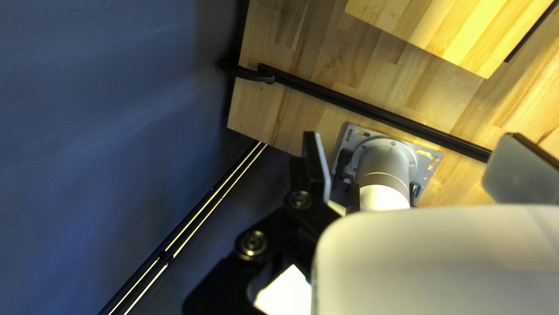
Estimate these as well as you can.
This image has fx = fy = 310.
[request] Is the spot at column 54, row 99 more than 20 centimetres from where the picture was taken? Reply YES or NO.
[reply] YES
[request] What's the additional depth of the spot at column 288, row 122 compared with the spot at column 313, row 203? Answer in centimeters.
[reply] 56.4 centimetres
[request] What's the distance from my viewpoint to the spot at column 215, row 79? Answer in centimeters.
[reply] 62.2 centimetres
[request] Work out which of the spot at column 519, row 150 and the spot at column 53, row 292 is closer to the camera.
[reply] the spot at column 519, row 150
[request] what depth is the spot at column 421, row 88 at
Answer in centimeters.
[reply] 54.1 centimetres
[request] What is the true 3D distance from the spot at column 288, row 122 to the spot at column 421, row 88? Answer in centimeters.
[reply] 26.6 centimetres
